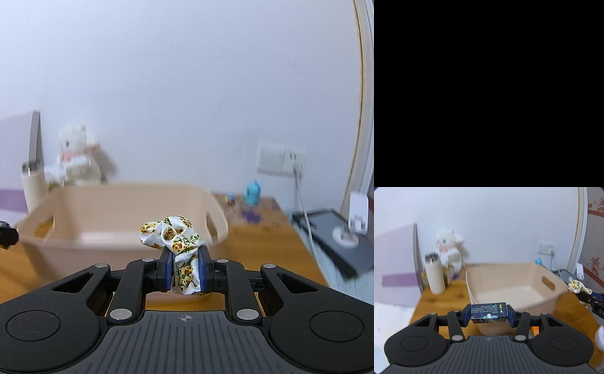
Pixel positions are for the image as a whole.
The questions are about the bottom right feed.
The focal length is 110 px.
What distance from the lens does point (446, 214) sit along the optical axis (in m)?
0.479

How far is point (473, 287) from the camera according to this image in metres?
0.378

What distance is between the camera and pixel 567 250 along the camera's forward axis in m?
0.709

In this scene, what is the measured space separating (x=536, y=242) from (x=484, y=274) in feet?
1.627

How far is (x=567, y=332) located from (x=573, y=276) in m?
0.859

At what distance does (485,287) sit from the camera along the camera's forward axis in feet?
1.319

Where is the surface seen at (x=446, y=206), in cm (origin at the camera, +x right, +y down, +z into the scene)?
(-23.8, -41.2, 45.5)

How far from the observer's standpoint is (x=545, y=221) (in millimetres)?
567

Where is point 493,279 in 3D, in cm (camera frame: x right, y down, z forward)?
(1.6, -0.4, 39.8)

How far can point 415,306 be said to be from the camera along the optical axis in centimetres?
61.1

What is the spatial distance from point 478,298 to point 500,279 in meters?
0.108

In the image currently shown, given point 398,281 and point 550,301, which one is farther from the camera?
point 398,281

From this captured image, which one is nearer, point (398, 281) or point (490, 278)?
point (490, 278)

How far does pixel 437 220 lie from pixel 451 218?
0.283ft

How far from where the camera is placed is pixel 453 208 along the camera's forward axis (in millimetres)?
471

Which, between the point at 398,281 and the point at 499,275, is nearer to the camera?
the point at 499,275

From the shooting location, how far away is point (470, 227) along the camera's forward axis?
54.6 centimetres
